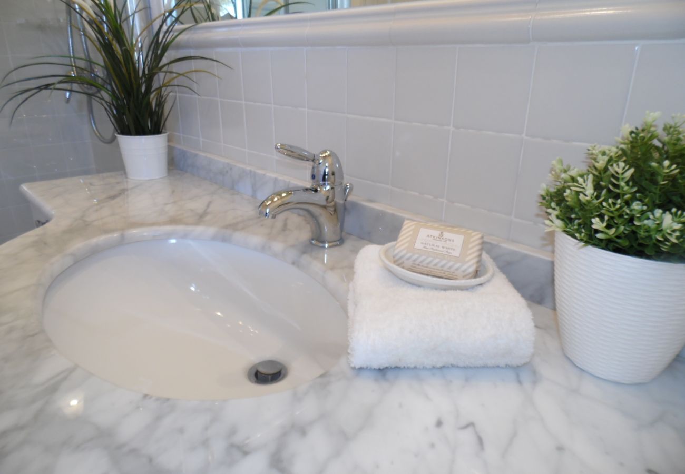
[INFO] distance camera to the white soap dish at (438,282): 598 millimetres
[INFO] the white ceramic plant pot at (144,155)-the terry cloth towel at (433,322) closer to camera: The terry cloth towel
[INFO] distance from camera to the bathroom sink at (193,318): 826 millimetres
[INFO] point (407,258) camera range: 615 millimetres
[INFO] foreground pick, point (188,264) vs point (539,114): Point (539,114)
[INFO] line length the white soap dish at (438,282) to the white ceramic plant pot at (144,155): 724 millimetres
